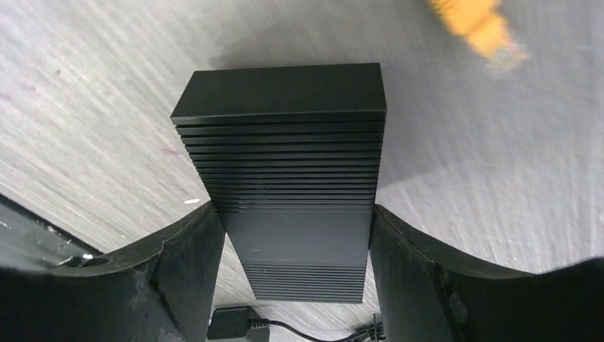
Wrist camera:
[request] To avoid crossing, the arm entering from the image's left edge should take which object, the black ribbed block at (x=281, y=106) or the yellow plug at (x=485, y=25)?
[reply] the black ribbed block
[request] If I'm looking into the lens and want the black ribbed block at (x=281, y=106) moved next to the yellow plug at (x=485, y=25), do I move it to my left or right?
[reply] left
